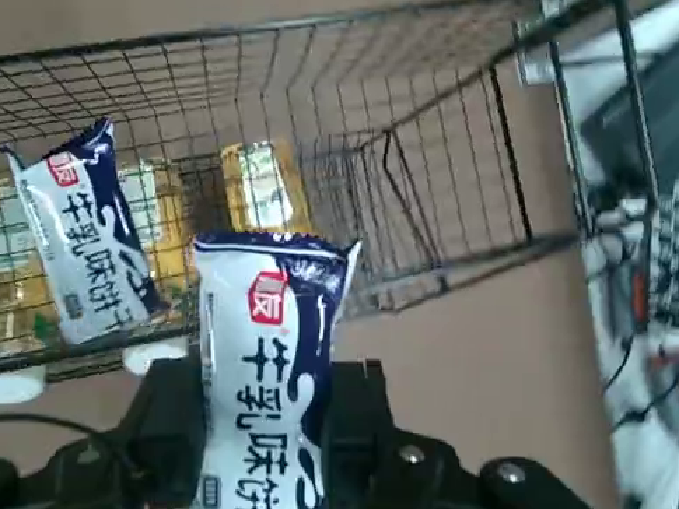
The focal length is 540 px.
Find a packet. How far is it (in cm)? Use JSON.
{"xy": [69, 192], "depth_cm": 22.7}
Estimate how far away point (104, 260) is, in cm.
23.1
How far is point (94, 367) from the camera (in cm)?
57.4
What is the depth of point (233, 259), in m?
0.117
